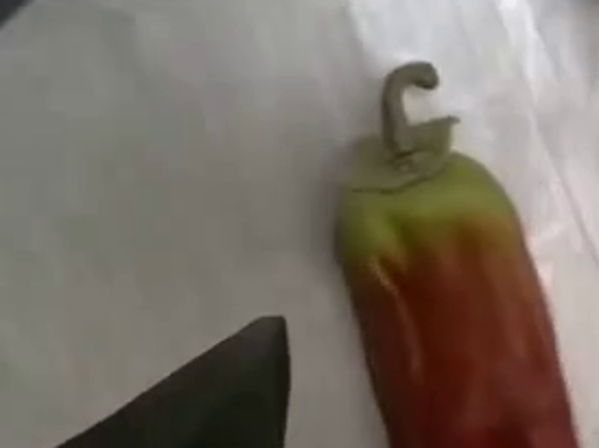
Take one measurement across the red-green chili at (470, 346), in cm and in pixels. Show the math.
Physical size: about 4.0 cm
Opposite edges: (370, 373), (552, 325)
Apparent size = sqrt((552 - 370)^2 + (373 - 325)^2) = 188 px
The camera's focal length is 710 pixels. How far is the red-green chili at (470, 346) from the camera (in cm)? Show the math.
Distance = focal length * physical size / apparent size = 710 * 4.0 / 188 = 15.1 cm
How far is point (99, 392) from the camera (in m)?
0.158
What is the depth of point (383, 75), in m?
0.154
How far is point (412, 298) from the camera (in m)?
0.143
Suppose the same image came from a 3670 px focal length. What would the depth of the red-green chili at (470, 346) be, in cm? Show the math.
Distance = focal length * physical size / apparent size = 3670 * 4.0 / 188 = 78.1 cm
